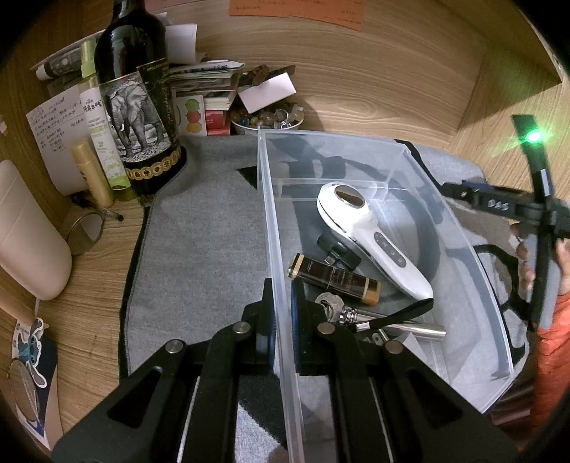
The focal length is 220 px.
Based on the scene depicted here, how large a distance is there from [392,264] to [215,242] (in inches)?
6.32

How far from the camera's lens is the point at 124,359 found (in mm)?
118

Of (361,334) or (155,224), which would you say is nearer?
(361,334)

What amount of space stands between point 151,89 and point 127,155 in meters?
0.067

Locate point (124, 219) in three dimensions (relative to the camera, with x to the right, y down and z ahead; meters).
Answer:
(-0.194, -0.012, 0.212)

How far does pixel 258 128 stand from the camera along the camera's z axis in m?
0.261

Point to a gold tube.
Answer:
[90,171]

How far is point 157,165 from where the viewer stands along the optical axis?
18.3cm

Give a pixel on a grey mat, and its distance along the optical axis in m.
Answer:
(206,232), 0.201 m

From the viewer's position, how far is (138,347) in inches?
5.02

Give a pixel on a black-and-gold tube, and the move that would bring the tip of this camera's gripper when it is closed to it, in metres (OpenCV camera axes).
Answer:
(335, 277), offset (0.041, 0.003, 0.040)

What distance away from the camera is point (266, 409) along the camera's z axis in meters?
0.114

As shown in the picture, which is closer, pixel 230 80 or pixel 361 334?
pixel 361 334

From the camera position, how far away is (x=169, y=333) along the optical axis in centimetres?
14.0

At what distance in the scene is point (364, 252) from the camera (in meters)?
0.185

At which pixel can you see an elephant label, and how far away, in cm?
[139, 106], 13.1 cm

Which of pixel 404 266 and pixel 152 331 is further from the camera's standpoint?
pixel 404 266

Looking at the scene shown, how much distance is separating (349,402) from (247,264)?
15.3 centimetres

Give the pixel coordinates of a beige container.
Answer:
[29,232]

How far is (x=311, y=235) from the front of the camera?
0.691ft

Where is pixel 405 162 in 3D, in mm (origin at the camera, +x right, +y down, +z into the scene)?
(131, -73, 205)

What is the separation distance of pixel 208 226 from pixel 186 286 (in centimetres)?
6.4

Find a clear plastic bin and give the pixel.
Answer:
(463,249)
